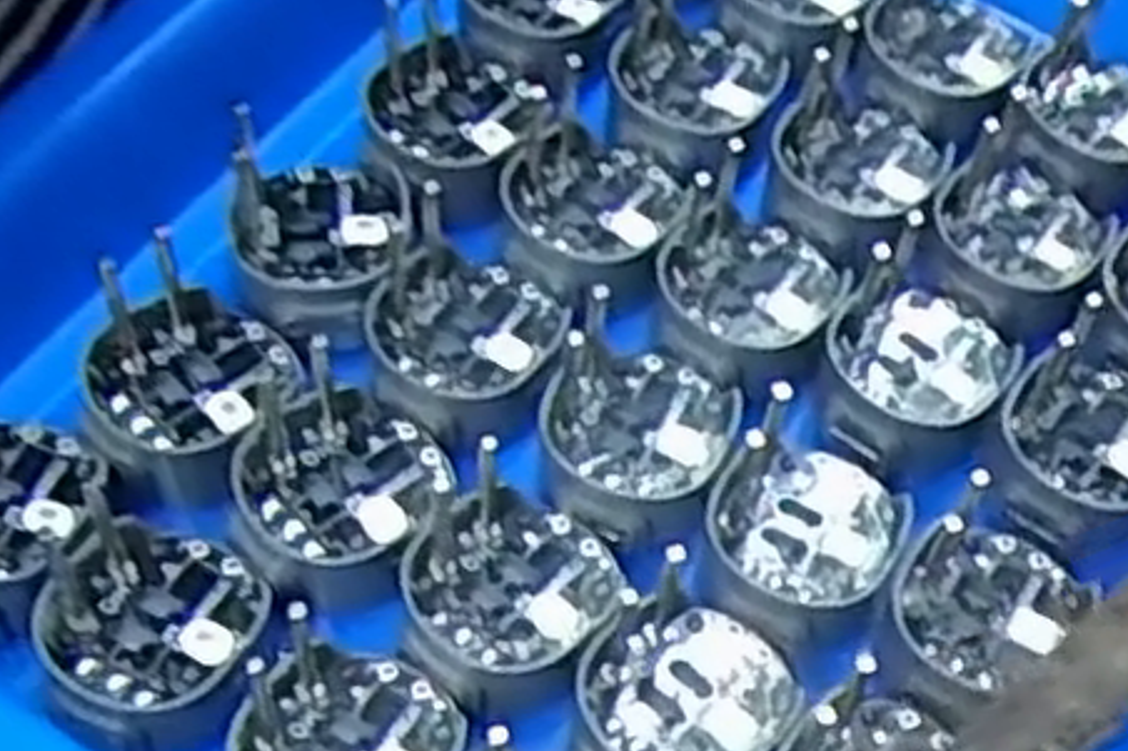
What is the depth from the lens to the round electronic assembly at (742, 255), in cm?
24.4
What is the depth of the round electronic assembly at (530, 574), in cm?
21.9
